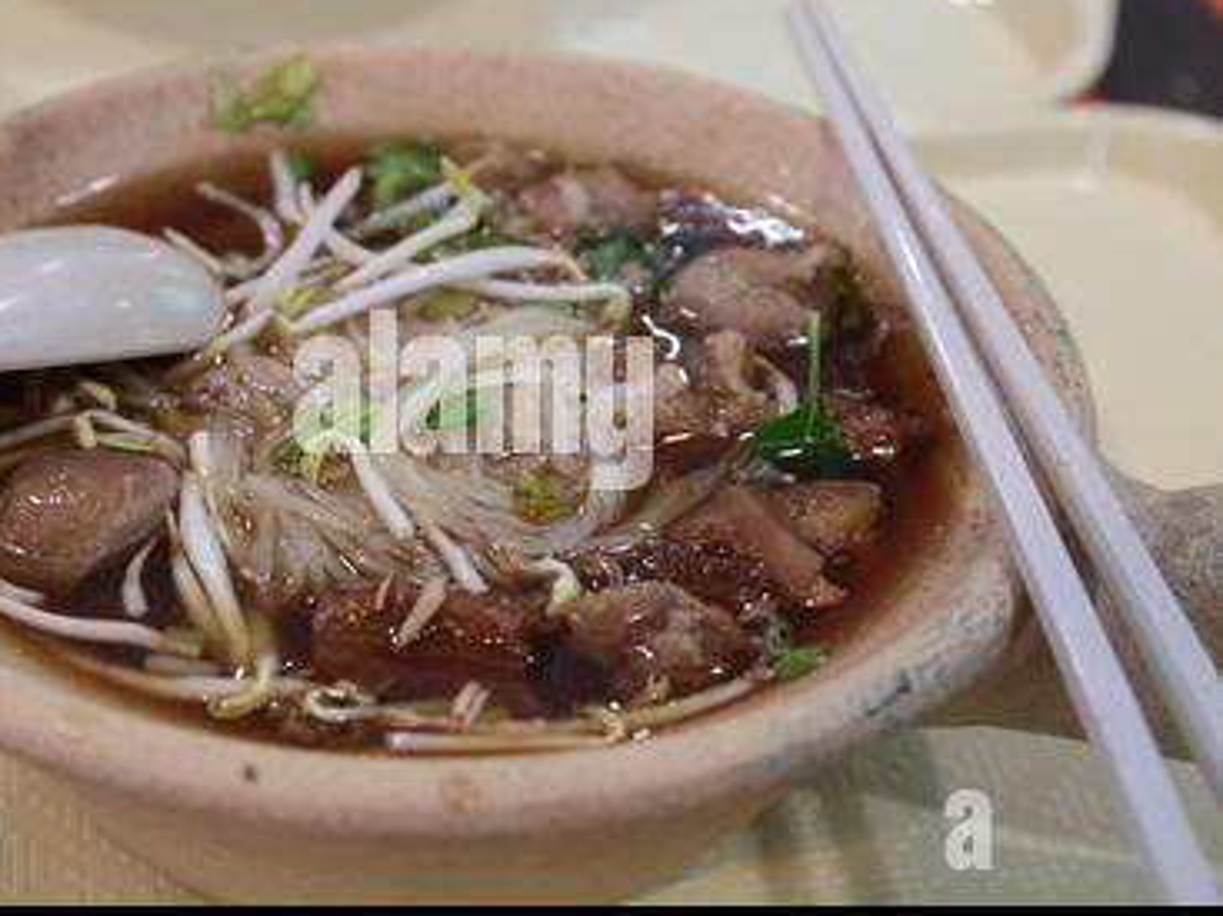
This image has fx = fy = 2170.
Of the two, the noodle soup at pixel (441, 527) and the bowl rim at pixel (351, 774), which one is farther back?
noodle soup

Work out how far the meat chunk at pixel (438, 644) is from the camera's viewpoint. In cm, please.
32.1

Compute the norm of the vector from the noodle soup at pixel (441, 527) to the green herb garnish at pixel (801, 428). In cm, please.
6.2

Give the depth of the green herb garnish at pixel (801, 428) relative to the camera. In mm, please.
353

